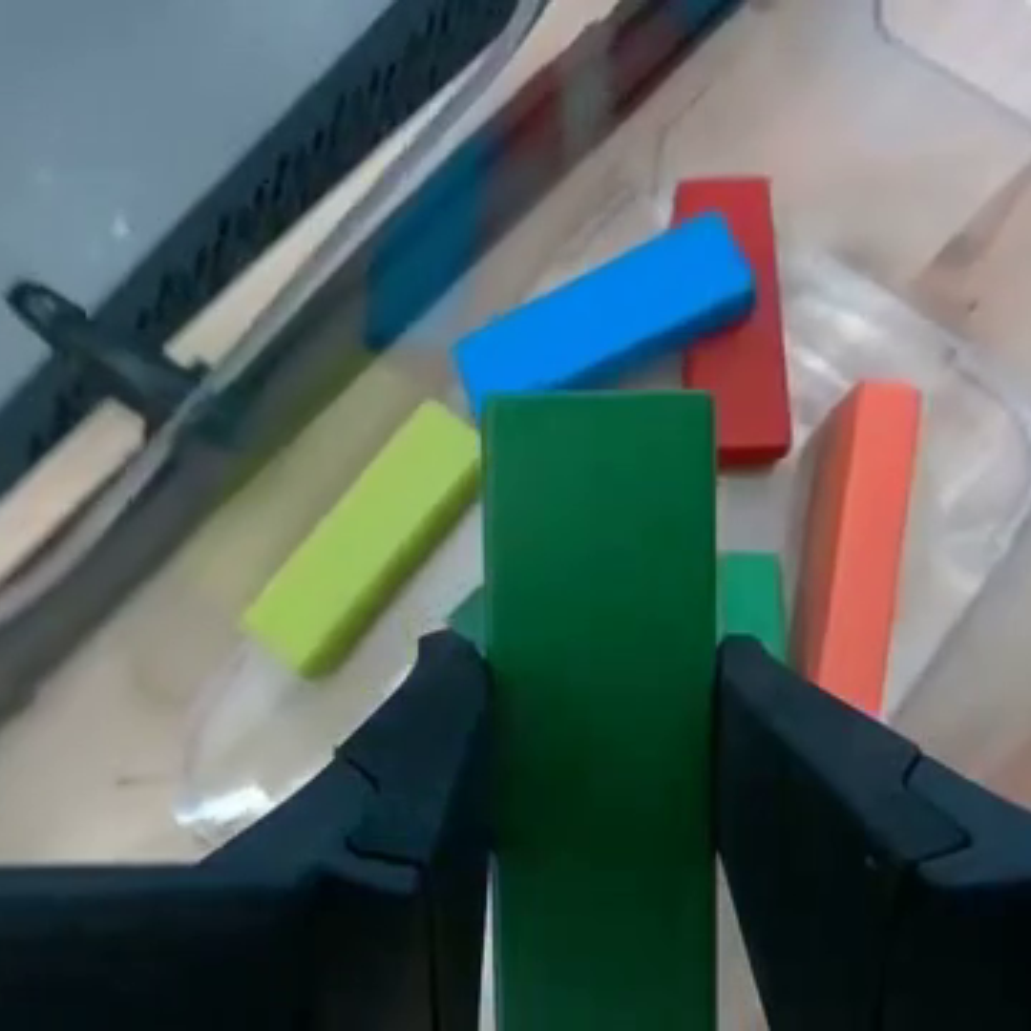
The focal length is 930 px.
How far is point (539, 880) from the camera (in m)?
0.10
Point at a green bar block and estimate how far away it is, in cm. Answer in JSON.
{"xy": [597, 456], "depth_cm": 9.8}
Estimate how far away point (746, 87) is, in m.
0.27
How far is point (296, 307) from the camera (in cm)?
24.4
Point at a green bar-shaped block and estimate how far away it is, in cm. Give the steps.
Pixel: (373, 539)
Endpoints: (278, 654), (465, 425)
Span in pixels = sqrt((465 - 278)**2 + (654 - 425)**2) = 296 px
Actual span ~ 7.4 cm
Distance from the camera = focal length * actual span / span in pixels = 930 * 7.4 / 296 = 23.2 cm
